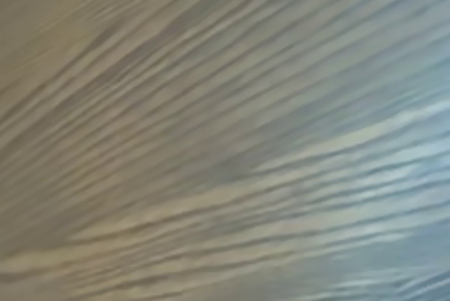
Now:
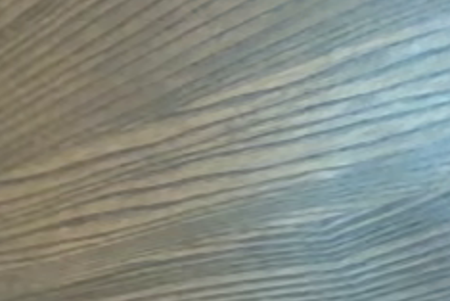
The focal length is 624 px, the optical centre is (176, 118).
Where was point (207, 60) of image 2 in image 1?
[273, 124]
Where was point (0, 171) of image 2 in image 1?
[73, 231]
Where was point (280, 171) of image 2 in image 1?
[349, 233]
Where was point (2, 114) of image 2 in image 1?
[75, 176]
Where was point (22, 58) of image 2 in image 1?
[93, 123]
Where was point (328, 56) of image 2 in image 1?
[393, 119]
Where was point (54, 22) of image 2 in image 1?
[124, 88]
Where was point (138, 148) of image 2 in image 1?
[207, 209]
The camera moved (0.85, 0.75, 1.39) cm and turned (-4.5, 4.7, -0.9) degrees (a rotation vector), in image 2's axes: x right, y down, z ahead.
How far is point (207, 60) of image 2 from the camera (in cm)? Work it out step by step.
Match in image 1: (273, 124)
Lens distortion: small
Corrected for the turn = (273, 124) rotated by (4.5, -4.7, 0.9) degrees = (222, 76)
Parallax in y = 76 - 60 = 16 px
Pixels from centre = 76 - 118 = -42 px
Depth = (focal length * move down - pixels from centre * move ahead) / parallax = (624 * 0.75 - (-42) * 1.39) / 16 = (468 - (-58.38)) / 16 = 526.38 / 16 = 32.9 cm
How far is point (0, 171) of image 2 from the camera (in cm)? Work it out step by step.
Match in image 1: (73, 231)
Lens distortion: small
Corrected for the turn = (73, 231) rotated by (4.5, -4.7, 0.9) degrees = (20, 180)
Parallax in x = 20 - 0 = 20 px
Pixels from centre = 20 - 176 = -156 px
Depth = (focal length * move right - pixels from centre * move ahead) / parallax = (624 * 0.85 - (-156) * 1.39) / 20 = (530.4 - (-216.84)) / 20 = 747.24 / 20 = 37.4 cm
